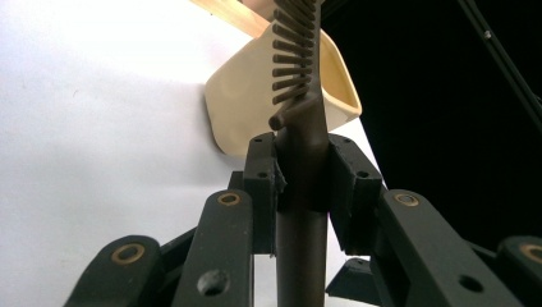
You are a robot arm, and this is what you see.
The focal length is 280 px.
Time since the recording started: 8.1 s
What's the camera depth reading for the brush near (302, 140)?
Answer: 3.7 inches
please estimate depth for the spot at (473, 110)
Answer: 41.1 inches
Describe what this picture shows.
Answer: A black robotic gripper holds a dark brush or comb with bristles along one side, with a container behind it on a pale surface.
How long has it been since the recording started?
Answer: 8.1 s
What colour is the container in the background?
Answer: Cream
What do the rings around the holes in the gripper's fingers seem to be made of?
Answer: Brass-coloured metal
